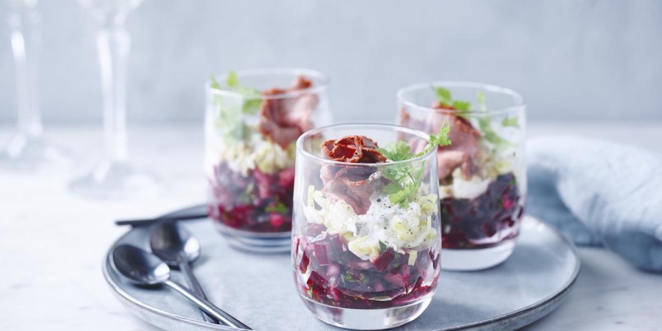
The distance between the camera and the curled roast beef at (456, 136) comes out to 62.0 cm.
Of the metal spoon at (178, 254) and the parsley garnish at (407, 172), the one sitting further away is the metal spoon.
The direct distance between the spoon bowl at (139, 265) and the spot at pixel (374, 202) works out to 15.5 cm.
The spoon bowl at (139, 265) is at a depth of 63.2 cm.
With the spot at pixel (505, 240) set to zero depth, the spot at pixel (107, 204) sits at 13.6 cm.
